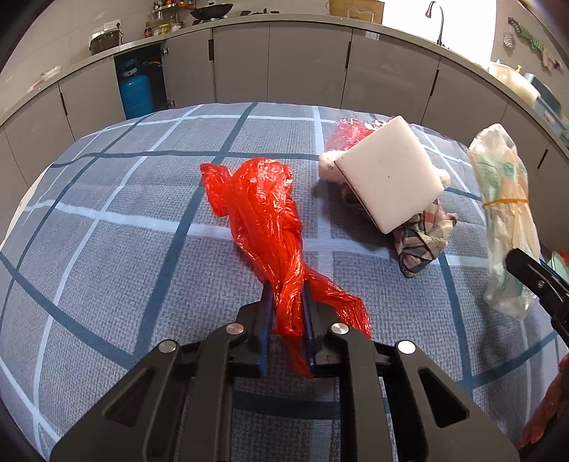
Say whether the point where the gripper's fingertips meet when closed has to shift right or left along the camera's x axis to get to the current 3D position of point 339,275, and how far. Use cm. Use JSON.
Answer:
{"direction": "right", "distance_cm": 3.5}

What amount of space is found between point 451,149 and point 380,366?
1.377 feet

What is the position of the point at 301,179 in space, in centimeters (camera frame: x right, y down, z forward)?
(1.4, -4.9, 19.3)

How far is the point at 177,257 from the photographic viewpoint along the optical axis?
0.451 feet

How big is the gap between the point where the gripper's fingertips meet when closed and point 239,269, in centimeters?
3.1

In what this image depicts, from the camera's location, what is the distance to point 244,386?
0.298ft

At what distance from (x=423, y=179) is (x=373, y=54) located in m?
1.053

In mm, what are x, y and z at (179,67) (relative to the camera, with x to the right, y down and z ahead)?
(-734, -1161, 1067)

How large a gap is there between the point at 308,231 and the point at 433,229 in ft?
0.307

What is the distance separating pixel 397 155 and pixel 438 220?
66mm

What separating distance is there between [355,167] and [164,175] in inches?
7.21

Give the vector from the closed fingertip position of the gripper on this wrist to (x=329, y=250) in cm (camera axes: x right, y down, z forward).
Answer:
(3.0, -2.3, 1.5)

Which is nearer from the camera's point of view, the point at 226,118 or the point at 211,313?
the point at 211,313

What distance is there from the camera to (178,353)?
6.0 cm

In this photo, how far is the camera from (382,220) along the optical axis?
126 mm

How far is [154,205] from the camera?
168 millimetres

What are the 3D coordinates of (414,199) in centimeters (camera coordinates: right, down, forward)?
(8.0, -2.1, 11.8)

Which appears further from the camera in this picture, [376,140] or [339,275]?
[339,275]

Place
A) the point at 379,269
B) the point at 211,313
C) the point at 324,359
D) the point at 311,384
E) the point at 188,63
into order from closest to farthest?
the point at 324,359, the point at 311,384, the point at 211,313, the point at 379,269, the point at 188,63

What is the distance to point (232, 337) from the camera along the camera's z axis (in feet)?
0.228

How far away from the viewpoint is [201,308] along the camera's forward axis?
0.383 ft

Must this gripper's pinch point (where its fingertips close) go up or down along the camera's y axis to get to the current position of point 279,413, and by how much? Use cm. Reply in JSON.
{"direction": "down", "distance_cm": 5.5}

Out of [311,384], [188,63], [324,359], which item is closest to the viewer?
[324,359]

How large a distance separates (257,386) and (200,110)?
0.385 m

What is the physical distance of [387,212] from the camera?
0.124m

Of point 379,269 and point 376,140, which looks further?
point 379,269

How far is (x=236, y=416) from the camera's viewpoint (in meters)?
0.080
